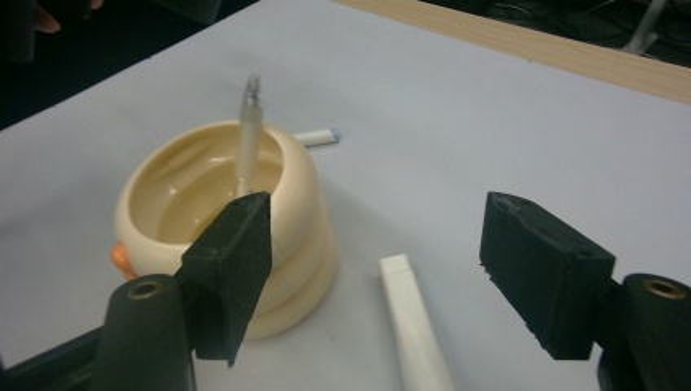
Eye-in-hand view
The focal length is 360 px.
The marker at column 416, row 325 — depth? In meters, please. -> 0.192
Compare the depth of the point at column 396, row 18 and the cup at column 202, row 196. Which is farther? -> point at column 396, row 18
Any idea how far the cup at column 202, row 196 is from the point at column 294, row 305? In meters, please. -> 0.088
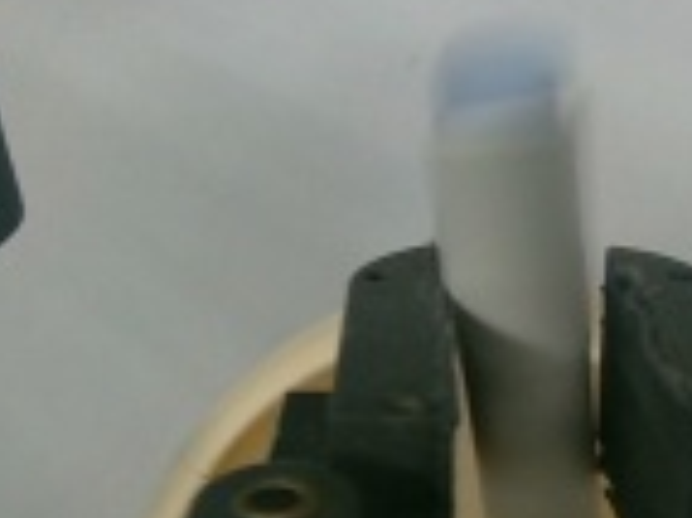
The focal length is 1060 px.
The point at column 75, row 321 — depth? In meters, please. -> 0.289
Any idea how far the point at column 346, row 181 is from the point at column 592, row 215? In meters, please. -> 0.066
